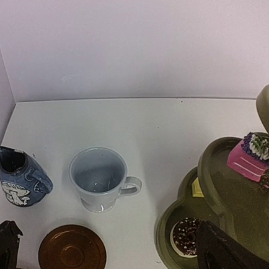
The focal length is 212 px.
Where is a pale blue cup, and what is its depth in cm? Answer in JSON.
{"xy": [99, 177], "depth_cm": 36.1}
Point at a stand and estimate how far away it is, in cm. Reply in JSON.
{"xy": [238, 217], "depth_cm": 20.5}
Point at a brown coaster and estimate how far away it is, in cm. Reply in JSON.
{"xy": [71, 253], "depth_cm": 29.4}
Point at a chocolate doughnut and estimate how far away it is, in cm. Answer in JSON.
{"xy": [186, 236], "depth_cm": 29.0}
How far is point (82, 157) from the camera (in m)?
0.33
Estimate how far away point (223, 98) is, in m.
0.61
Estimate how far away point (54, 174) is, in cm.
41.1
